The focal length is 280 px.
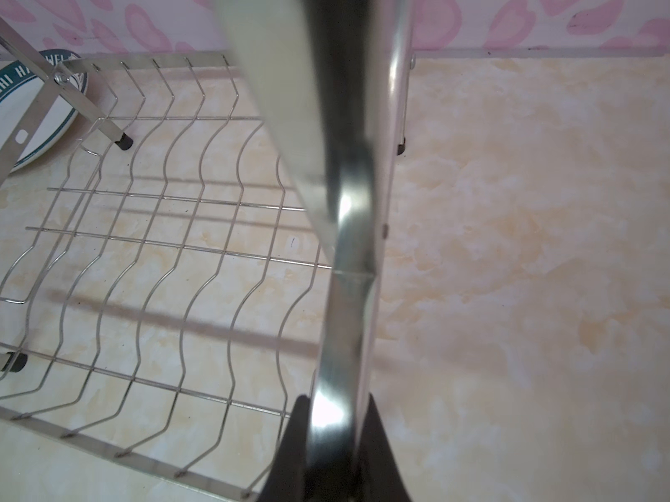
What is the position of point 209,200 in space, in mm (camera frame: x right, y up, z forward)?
(-121, 45, 269)

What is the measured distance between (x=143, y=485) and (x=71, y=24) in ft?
1.854

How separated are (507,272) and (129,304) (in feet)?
1.033

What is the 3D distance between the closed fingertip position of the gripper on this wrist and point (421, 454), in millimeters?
125

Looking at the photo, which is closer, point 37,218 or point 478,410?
point 478,410

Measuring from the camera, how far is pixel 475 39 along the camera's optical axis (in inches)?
12.03

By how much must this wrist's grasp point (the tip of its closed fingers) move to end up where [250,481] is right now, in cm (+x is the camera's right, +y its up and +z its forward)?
(-5.5, -9.4, 9.3)

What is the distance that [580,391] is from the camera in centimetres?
17.8

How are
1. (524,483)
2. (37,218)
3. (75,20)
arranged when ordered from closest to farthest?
(524,483), (37,218), (75,20)

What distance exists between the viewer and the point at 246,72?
0.169ft

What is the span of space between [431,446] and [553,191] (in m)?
0.203

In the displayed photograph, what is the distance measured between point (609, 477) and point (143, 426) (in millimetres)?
307

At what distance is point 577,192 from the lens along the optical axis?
8.78 inches

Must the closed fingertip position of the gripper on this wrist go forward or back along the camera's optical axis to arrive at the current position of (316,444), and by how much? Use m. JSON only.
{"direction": "back", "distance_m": 0.036}

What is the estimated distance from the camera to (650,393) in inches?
6.78

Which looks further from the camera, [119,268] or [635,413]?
[119,268]

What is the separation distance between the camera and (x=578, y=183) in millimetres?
225

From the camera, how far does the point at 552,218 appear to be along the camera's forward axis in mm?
219

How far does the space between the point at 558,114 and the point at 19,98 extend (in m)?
0.649

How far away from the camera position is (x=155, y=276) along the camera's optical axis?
0.829 feet

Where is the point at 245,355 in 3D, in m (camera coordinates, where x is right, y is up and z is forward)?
(-0.069, -0.076, 0.216)

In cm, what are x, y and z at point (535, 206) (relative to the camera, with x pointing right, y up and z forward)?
(15.8, 3.3, 22.4)

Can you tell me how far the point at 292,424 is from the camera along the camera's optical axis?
0.062m

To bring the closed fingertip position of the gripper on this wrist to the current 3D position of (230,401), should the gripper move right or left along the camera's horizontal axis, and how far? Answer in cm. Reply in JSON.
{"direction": "left", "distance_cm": 7.4}

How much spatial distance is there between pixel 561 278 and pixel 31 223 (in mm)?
508

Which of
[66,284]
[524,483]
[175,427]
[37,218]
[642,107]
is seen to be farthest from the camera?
[37,218]

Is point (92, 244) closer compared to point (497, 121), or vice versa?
point (497, 121)
